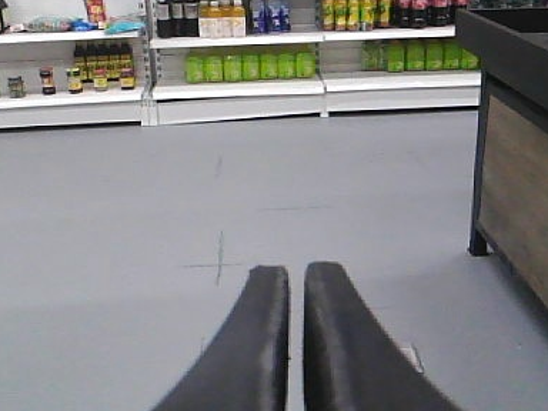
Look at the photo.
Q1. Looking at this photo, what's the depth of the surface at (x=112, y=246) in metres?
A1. Approx. 2.37 m.

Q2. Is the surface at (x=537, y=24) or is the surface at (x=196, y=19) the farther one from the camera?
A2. The surface at (x=196, y=19).

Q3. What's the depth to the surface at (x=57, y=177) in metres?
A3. Approx. 2.98 m.

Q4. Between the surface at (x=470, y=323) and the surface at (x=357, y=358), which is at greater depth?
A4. The surface at (x=470, y=323).

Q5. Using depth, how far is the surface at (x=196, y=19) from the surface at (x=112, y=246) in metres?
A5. Approx. 1.66 m.

